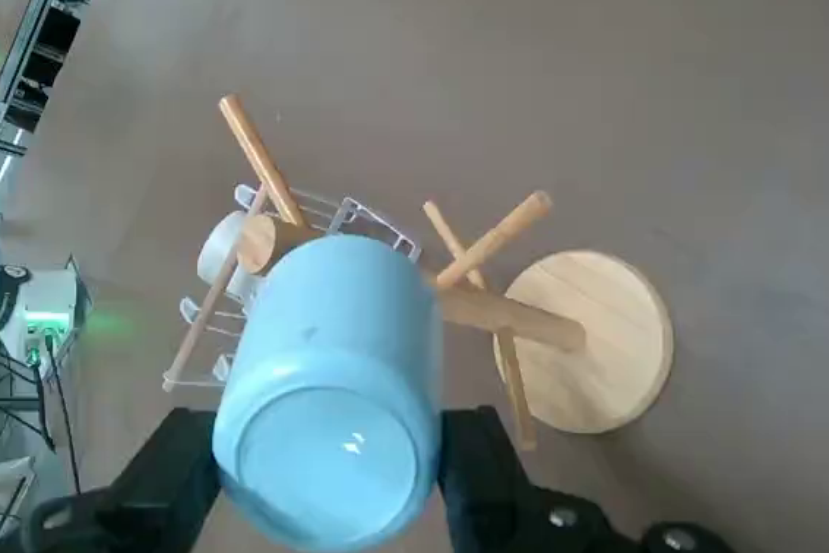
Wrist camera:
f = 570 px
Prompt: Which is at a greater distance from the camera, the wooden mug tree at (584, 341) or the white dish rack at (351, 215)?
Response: the white dish rack

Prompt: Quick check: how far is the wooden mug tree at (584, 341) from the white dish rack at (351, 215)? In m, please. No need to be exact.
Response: 0.32 m

